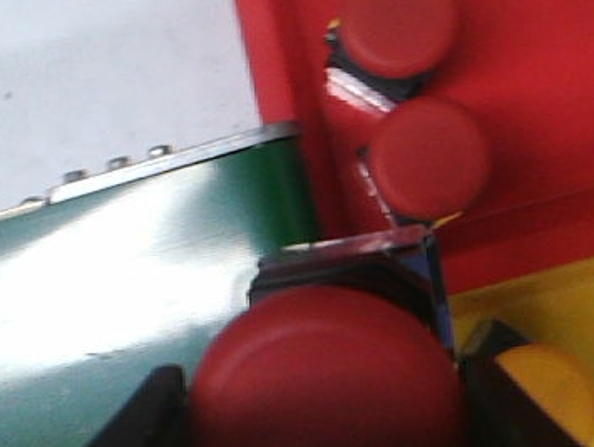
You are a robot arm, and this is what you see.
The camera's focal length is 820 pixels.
how much farther is the spot at pixel (584, 119) compared to the spot at pixel (444, 133)
1. 8 centimetres
2. 23 centimetres
3. 13 centimetres
4. 41 centimetres
1
how much farther is the spot at pixel (586, 285) compared to the spot at pixel (121, 323)
1. 11 centimetres
2. 6 centimetres
2
how much farther is the spot at pixel (365, 102) compared to the spot at pixel (285, 412)
1. 22 centimetres
2. 12 centimetres
1
Where along the depth axis is the spot at pixel (425, 169), counting from the camera?
1. 35 centimetres
2. 12 centimetres
3. 17 centimetres
4. 25 centimetres
4
Straight-line distance, the spot at pixel (425, 169) to the spot at pixel (586, 285)?
1. 6 centimetres
2. 11 centimetres
3. 2 centimetres
4. 4 centimetres
2
